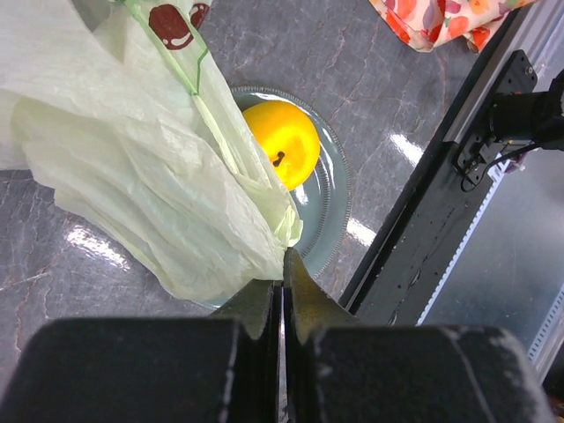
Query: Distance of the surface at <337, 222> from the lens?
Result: 386 millimetres
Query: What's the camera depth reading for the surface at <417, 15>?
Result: 394 millimetres
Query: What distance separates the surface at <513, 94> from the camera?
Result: 472 millimetres
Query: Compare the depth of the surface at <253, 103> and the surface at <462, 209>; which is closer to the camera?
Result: the surface at <253, 103>
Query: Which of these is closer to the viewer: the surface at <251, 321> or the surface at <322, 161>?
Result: the surface at <251, 321>
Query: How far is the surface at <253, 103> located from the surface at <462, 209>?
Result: 355 millimetres
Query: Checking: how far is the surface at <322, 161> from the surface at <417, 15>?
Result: 210 millimetres
